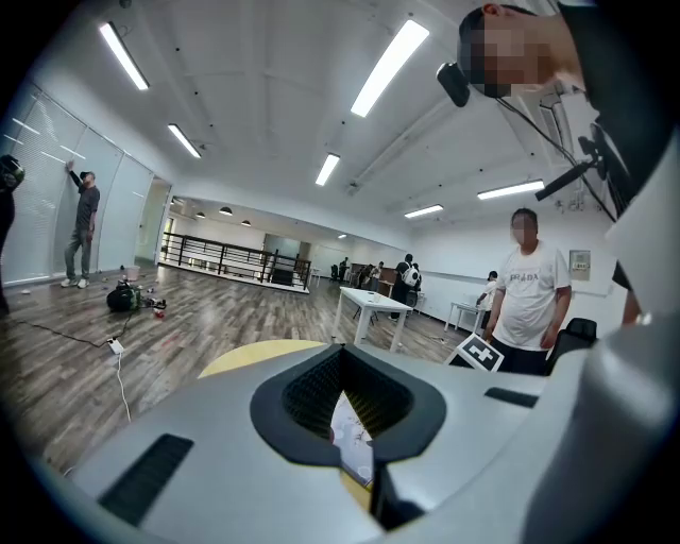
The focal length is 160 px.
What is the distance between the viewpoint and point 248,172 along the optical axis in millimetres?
3881

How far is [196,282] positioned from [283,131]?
3.840 meters

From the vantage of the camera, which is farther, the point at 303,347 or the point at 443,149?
the point at 443,149

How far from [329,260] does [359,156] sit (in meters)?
3.616

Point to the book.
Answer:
(350, 431)

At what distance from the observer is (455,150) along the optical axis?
7.005 ft

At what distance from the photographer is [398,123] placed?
2.081 metres

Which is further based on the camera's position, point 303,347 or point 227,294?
point 227,294

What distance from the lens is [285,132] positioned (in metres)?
2.741

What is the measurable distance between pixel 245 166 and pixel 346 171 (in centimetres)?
294.3

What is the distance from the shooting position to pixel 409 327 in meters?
3.287

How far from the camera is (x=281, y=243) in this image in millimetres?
5532

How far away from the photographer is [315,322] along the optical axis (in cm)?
263.9

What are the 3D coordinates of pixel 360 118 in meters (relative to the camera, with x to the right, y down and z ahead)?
(0.352, -2.586, 2.190)

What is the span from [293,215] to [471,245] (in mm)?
5069

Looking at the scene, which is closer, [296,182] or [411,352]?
[411,352]

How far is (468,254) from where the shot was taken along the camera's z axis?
373.3 centimetres

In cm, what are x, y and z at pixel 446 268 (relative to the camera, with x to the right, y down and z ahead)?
(315.9, 3.8, 427.5)
